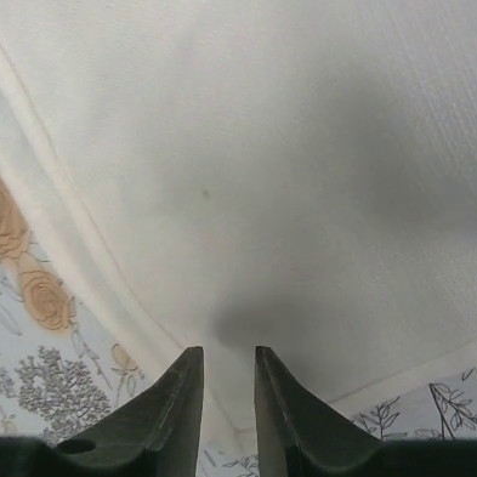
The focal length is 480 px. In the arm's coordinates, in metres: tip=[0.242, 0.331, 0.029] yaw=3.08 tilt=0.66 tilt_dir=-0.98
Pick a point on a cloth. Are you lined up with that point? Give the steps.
Cloth: at (370, 187)
Where the gripper would land if lowered straight down: (245, 340)
Offset right in the image ≈ 0.037 m
Offset up in the image ≈ 0.053 m
Image right, in the arm's axes = (cos(yaw), sin(yaw)) = (cos(3.08), sin(3.08)) = (-0.998, 0.062)
Image up, in the arm's axes = (-sin(yaw), cos(yaw)) = (-0.062, -0.998)
Move = offset right × image right + offset up × image up = 0.037 × (-0.998, 0.062) + 0.053 × (-0.062, -0.998) = (-0.040, -0.051) m
New position = tip + move = (0.242, 0.331) + (-0.040, -0.051) = (0.202, 0.280) m
Length of the move = √((-0.040)² + (-0.051)²) = 0.065 m
Lined up (within 0.02 m)? 0.065 ≥ 0.02, so no
